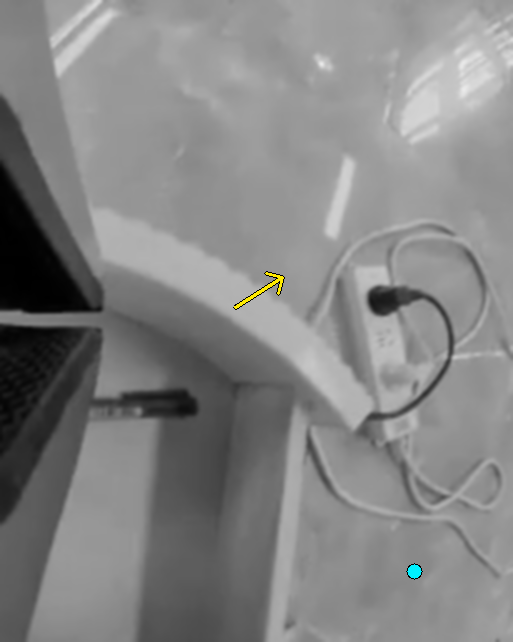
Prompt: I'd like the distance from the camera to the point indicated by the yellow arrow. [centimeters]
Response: 39.2 centimeters.

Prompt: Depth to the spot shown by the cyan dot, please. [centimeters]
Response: 41.6 centimeters.

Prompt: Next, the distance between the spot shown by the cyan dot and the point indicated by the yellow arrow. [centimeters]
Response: 41.4 centimeters.

